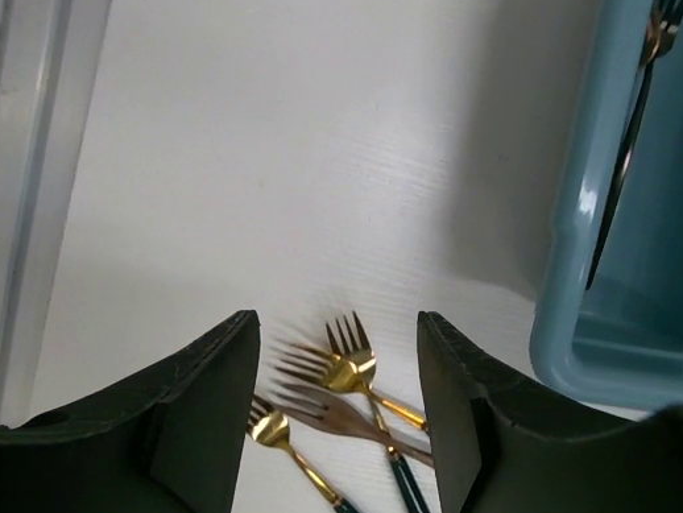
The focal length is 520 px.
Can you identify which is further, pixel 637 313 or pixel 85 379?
pixel 637 313

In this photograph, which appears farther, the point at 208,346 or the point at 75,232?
the point at 75,232

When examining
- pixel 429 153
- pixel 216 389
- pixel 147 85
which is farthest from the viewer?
pixel 429 153

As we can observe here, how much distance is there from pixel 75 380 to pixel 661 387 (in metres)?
0.328

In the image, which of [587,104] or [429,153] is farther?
[429,153]

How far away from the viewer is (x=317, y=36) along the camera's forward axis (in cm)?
30.8

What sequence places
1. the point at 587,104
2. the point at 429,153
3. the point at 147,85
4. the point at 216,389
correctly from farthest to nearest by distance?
the point at 429,153 > the point at 147,85 > the point at 587,104 > the point at 216,389

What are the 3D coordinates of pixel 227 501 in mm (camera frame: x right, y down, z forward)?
(-26, 55, 115)

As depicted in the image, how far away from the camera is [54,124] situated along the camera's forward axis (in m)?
0.306

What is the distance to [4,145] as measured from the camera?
305mm

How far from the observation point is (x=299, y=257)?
319 millimetres

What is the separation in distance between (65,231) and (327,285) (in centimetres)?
15.5

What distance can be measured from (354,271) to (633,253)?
0.630 ft

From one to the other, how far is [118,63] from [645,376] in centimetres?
33.5

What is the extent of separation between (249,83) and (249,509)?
265mm

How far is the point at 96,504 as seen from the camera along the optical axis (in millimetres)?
61

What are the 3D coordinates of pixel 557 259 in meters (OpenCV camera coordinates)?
(0.105, 0.001, 0.248)

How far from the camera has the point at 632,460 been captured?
0.040 meters

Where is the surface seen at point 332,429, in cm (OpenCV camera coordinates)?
(-0.5, 11.0, 32.6)

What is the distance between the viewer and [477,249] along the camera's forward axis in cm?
33.5

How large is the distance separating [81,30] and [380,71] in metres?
0.176

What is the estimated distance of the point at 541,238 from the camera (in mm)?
340

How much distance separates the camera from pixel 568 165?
244mm
